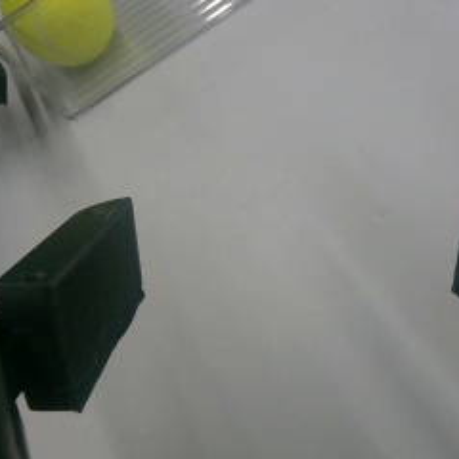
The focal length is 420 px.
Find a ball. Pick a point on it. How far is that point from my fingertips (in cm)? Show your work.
Where the fingertips would meet: pixel (301, 253), depth ≈ 11.2 cm
Ball: pixel (62, 27), depth ≈ 25.4 cm
Ahead = object depth - fingertip depth = 25.4 - 11.2 = 14.2 cm
Right of the fingertips ≈ -13.6 cm
Down from the fingertips ≈ -13.1 cm
Total distance = √(ahead² + right² + down²) = √(14.2² + (-13.6)² + (-13.1)²) = 23.6 cm
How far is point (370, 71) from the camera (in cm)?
23.6
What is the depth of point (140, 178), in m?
0.246
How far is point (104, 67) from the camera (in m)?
0.295
